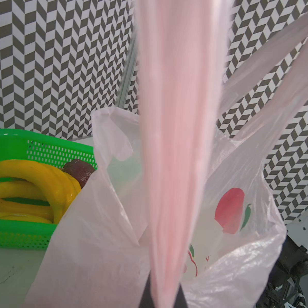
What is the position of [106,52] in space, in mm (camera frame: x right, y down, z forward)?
(-171, -342, 660)

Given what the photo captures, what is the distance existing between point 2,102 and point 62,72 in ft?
0.597

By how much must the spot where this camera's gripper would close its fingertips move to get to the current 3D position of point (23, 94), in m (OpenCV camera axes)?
(-0.351, -0.203, 0.394)

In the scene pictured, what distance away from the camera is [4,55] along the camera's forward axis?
416 mm

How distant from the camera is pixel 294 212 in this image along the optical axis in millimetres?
647

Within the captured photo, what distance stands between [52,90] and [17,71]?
0.334 ft

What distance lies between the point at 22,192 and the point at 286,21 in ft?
2.754

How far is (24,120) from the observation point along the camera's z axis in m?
0.512

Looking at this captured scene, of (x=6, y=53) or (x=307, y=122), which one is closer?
(x=6, y=53)

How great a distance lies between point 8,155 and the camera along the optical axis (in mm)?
398

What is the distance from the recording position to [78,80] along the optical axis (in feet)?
2.002

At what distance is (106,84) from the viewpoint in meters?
0.728

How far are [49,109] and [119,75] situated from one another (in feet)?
1.115

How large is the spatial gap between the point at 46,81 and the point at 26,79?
53 mm

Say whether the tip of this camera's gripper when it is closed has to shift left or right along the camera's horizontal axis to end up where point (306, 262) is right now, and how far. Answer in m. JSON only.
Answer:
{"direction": "right", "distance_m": 0.337}

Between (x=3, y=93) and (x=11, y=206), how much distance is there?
281 millimetres

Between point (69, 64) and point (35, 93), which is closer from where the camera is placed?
point (35, 93)

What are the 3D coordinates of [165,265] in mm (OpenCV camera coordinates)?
(5, 51, 80)

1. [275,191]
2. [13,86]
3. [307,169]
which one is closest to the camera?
[13,86]

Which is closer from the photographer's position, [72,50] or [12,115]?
[12,115]

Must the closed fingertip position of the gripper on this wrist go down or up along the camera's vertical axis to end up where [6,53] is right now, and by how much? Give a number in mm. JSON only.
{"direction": "up", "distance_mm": 268}

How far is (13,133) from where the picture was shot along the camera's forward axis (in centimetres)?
39.9

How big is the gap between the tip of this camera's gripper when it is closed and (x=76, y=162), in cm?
38.9

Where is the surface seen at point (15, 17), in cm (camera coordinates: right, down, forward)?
(-30.0, -27.4, 40.8)

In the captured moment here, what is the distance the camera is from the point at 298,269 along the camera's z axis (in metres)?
0.364

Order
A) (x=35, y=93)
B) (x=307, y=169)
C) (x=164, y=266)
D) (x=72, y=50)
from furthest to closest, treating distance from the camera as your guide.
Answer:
(x=307, y=169)
(x=72, y=50)
(x=35, y=93)
(x=164, y=266)

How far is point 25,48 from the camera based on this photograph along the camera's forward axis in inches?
17.56
